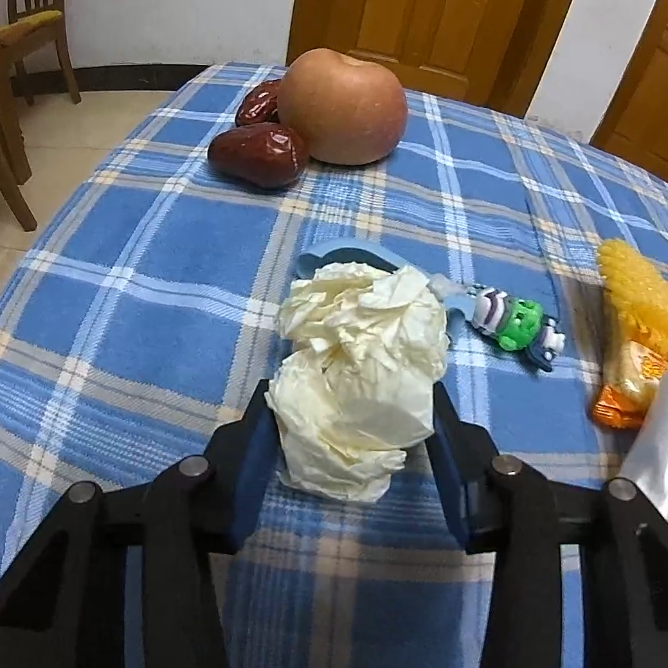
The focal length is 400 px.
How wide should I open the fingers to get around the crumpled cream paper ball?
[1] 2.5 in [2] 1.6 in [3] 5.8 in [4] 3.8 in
2
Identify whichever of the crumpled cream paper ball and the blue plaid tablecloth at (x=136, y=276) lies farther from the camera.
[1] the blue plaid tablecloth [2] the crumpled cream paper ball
1
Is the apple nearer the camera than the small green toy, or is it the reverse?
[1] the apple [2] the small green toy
2
